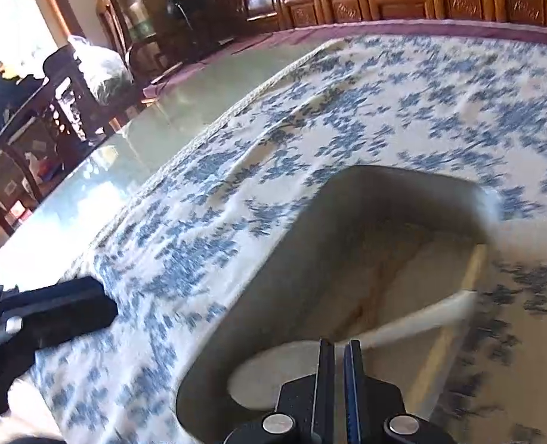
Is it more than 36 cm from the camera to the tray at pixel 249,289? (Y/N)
N

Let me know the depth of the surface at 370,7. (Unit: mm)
about 1239 mm

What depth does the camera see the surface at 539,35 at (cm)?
about 77.7 cm

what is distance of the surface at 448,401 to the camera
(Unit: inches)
about 6.6 in

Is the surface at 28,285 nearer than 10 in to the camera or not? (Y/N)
N

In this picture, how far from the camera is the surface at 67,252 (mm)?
about 470 mm

